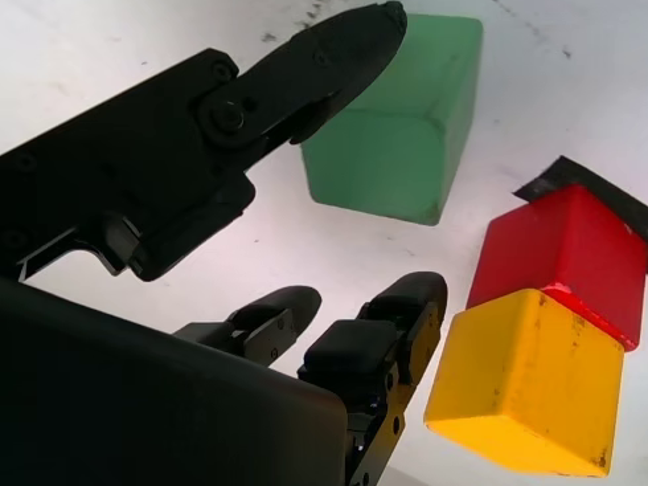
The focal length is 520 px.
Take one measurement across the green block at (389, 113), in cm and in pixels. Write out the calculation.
Real size ~ 6.6 cm
Endpoints: (369, 213), (411, 14)
Size in the image = sqrt((411 - 369)**2 + (213 - 14)**2) = 203 px
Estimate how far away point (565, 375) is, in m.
0.18
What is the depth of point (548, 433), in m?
0.17
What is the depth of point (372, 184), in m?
0.17
